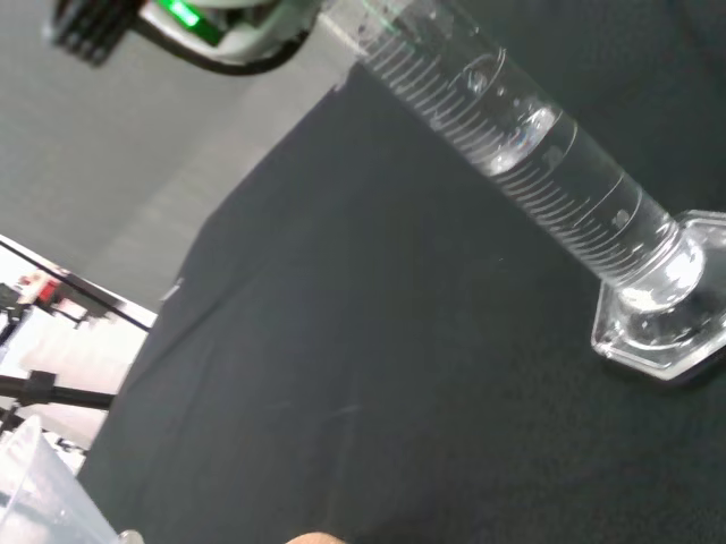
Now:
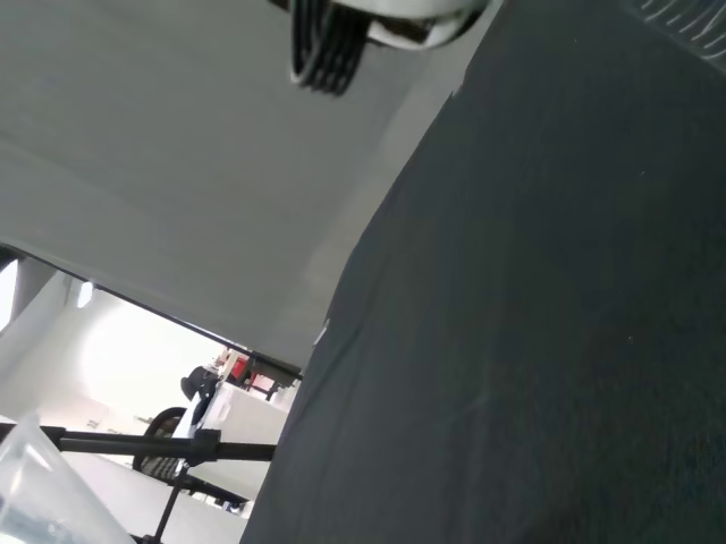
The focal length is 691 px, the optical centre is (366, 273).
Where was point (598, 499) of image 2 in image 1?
[440, 503]
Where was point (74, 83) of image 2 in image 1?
out of view
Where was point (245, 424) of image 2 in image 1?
[56, 355]
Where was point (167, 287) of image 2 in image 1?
out of view
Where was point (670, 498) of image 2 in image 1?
[491, 511]
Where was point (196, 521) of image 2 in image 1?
out of view
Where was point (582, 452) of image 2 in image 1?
[431, 466]
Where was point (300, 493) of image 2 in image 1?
[148, 449]
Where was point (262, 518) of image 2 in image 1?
[99, 466]
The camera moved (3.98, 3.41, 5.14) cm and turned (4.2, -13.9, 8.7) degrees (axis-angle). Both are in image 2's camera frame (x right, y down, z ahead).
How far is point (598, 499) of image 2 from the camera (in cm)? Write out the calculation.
Same point in image 1: (440, 503)
Lens distortion: small
Corrected for the turn = (440, 503) rotated by (-4.2, 13.9, -8.7) degrees = (664, 549)
Shift in x = 664 - 598 = 66 px
Pixels from centre = 664 - 366 = 298 px
Depth = (focal length * move right - pixels from centre * move ahead) / shift = (691 * 3.98 - 298 * 5.14) / 66 = (2750.18 - 1531.72) / 66 = 1218.46 / 66 = 18.5 cm
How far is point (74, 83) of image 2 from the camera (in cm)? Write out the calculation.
Same point in image 1: out of view, so can't triangulate
Estimated depth ≈ 192.8 cm
